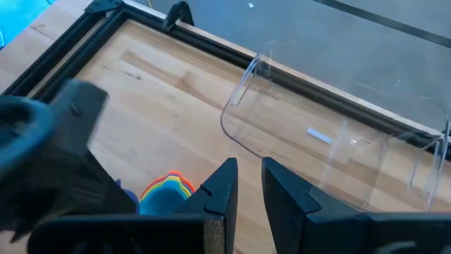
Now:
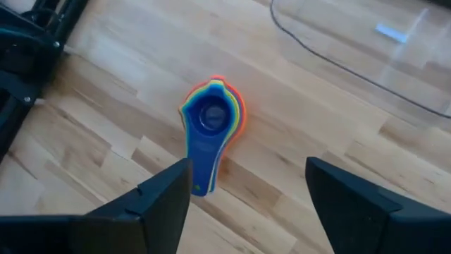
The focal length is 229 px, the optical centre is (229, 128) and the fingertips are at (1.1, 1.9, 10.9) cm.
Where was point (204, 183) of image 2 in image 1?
out of view
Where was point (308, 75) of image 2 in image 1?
[257, 170]
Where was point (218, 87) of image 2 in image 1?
[175, 182]
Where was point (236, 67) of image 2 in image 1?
[192, 161]
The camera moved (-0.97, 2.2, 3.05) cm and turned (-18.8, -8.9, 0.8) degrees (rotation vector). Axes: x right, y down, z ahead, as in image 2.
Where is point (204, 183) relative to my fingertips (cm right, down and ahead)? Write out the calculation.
In image 1: out of view, so can't triangulate
Depth by eye: about 28.5 cm
Right of the camera = (x - centre x) * depth / focal length = (204 - 229) * 28.5 / 229 = -3.1 cm
Down from the camera = (y - centre y) * depth / focal length = (183 - 128) * 28.5 / 229 = 6.8 cm
From the fingertips = (right, down, depth) - fingertips = (-3.1, 6.8, 28.5) - (1.1, 1.9, 10.9) = (-4.2, 4.9, 17.6) cm
Is that point where the fingertips would close? no
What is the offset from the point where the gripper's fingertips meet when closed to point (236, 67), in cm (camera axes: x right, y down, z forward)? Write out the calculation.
In image 1: (192, 161)
Lens distortion: small
With the camera's turn undone = (192, 161) rotated by (18.8, 8.9, -0.8) degrees = (228, 85)
Parallax in y = 85 - 67 = 18 px
Pixels from centre = 85 - 128 = -43 px
Depth = (focal length * move down - pixels from centre * move ahead) / parallax = (229 * 2.2 - (-43) * 3.05) / 18 = (503.8 - (-131.15)) / 18 = 634.95 / 18 = 35.3 cm
Right of the camera = (x - centre x) * depth / focal length = (236 - 229) * 35.3 / 229 = 1.1 cm
Down from the camera = (y - centre y) * depth / focal length = (67 - 128) * 35.3 / 229 = -9.4 cm
From the fingertips = (right, down, depth) - fingertips = (1.1, -9.4, 35.3) - (1.1, 1.9, 10.9) = (0.0, -11.3, 24.4) cm
Is that point where the fingertips would close? no
